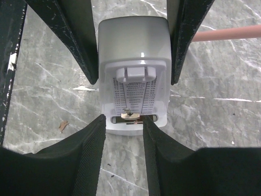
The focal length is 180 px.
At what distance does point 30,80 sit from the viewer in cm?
28.9

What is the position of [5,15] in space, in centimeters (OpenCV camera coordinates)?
(-21.7, -14.3, 30.3)

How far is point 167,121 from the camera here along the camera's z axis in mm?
282

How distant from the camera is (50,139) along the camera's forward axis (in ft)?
0.902

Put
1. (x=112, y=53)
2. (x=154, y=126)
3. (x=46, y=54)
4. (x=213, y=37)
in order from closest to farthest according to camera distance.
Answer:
(x=112, y=53) → (x=154, y=126) → (x=213, y=37) → (x=46, y=54)

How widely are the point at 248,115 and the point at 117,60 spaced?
0.924 feet

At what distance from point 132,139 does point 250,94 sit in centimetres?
20.8

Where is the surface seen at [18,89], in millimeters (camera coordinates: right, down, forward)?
(-182, -14, 286)

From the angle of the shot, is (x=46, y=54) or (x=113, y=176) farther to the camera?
(x=46, y=54)

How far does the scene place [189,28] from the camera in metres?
0.089

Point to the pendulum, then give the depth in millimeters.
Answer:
(130, 115), 163 millimeters

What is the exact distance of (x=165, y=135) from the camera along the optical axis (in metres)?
0.099

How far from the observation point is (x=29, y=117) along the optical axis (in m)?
0.280

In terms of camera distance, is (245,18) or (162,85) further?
(245,18)

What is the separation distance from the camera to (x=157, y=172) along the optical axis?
0.220 feet

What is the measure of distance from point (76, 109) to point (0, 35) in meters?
0.184

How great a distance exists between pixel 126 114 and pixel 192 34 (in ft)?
0.293

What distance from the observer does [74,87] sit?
28.8 centimetres
